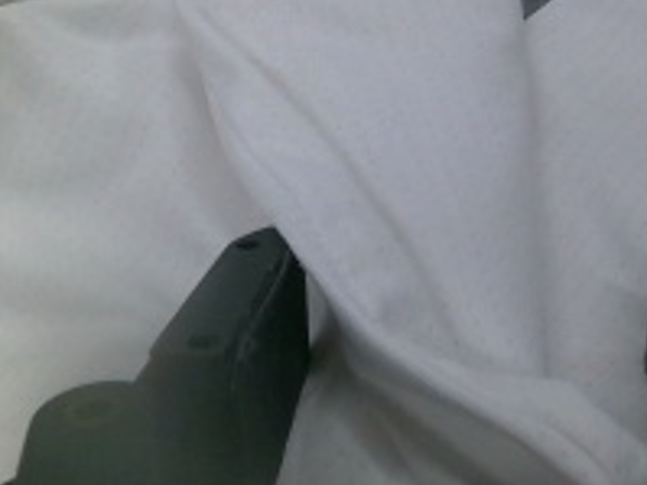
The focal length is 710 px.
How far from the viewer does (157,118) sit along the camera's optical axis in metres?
0.12

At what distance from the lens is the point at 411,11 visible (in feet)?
0.37

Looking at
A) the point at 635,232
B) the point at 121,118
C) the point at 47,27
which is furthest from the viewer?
the point at 47,27

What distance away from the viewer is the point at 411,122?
9.8 cm

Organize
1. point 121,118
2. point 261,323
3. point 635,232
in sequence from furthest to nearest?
point 121,118
point 635,232
point 261,323

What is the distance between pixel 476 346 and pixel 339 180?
2.7 cm

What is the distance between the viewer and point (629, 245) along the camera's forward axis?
0.10 m

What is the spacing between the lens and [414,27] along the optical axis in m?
0.11

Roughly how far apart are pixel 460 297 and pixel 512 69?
1.60 inches

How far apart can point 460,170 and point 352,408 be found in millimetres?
34

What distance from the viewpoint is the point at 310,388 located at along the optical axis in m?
0.09

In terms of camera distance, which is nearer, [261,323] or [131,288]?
[261,323]

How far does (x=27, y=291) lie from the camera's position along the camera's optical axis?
11.9 cm

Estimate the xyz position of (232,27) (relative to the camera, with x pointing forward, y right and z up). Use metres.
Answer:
(0.110, -0.014, 0.033)

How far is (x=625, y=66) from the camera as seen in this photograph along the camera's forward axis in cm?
11.7

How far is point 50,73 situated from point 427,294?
92 millimetres

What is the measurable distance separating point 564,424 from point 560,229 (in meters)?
0.03

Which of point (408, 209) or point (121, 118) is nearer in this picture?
point (408, 209)

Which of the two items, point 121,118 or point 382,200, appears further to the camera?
point 121,118

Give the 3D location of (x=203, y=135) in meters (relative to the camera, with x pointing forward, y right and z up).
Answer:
(0.117, -0.019, 0.017)

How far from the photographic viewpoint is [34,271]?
11.9 centimetres

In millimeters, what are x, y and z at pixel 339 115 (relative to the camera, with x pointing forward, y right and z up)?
(98, 3, 17)

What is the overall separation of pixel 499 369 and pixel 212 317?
0.109 ft
